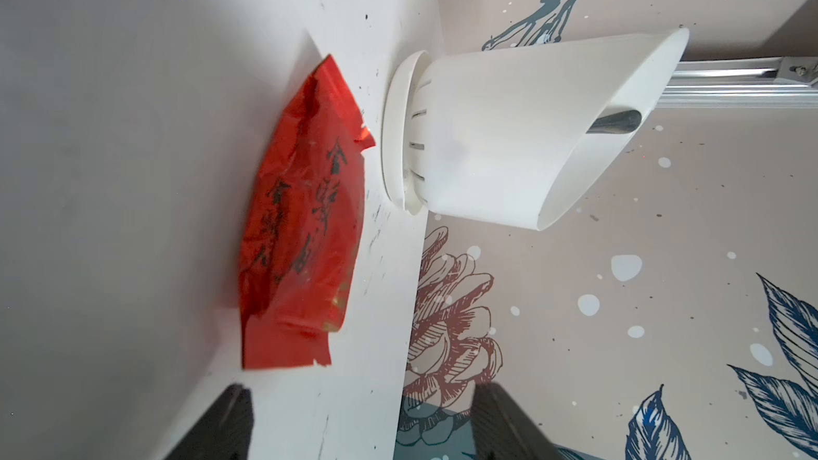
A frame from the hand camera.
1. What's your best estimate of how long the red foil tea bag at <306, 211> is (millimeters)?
102 millimeters.
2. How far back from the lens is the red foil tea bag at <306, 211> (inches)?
4.4 inches.
